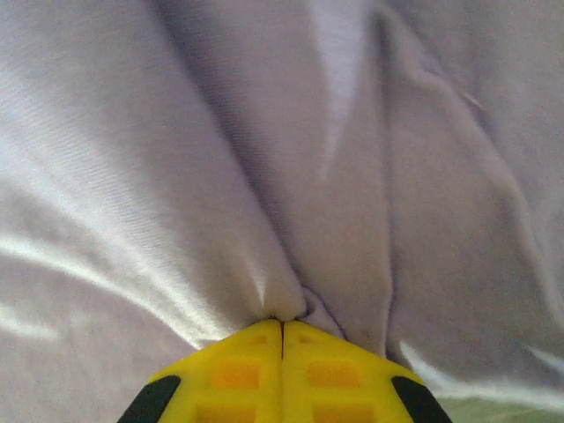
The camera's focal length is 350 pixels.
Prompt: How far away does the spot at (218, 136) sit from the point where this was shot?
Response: Roughly 0.079 metres

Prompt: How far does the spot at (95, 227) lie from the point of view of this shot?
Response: Roughly 0.091 metres

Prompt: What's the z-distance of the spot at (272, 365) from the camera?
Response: Roughly 0.068 metres

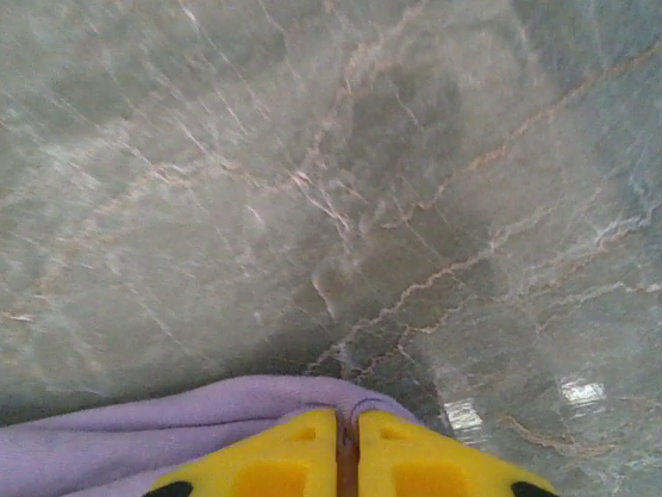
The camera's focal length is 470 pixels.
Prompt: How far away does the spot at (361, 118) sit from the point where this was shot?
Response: Roughly 0.103 metres

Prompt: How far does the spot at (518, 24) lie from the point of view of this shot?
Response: Roughly 0.095 metres

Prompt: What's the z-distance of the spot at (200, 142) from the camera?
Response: Roughly 0.109 metres

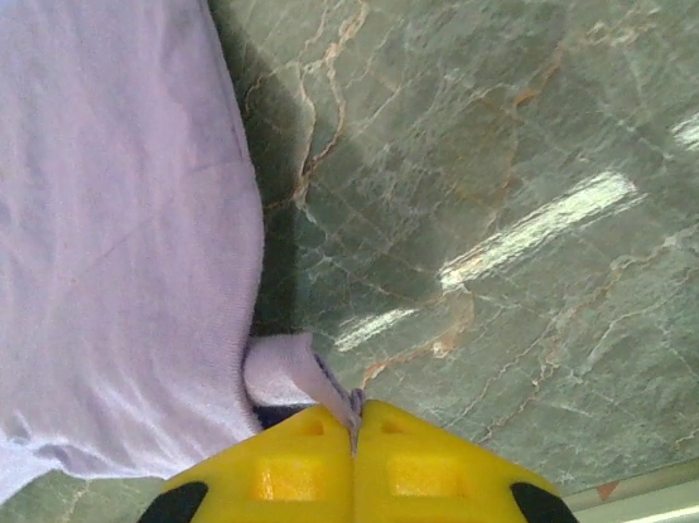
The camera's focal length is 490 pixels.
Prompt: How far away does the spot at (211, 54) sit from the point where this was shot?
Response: Roughly 0.126 metres

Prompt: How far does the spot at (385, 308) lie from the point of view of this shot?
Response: Roughly 0.157 metres

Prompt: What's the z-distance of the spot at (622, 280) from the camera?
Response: Roughly 0.132 metres

